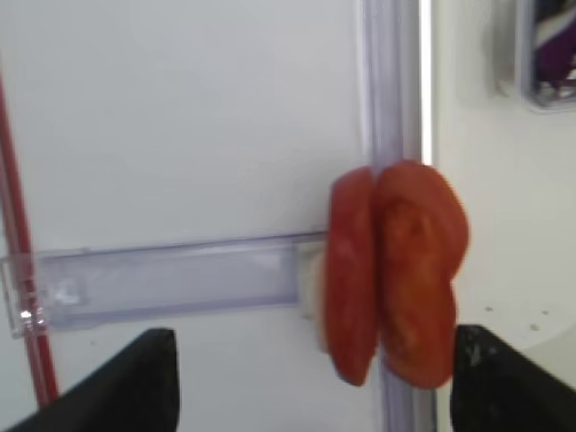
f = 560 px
From the tips of the fingers, how far forward along the approach axis is the tomato slice seen at 349,304 (meters)? Digits only.

0.072

Figure out whether the tomato slice seen at 349,304 lies left or right of the hand.

right

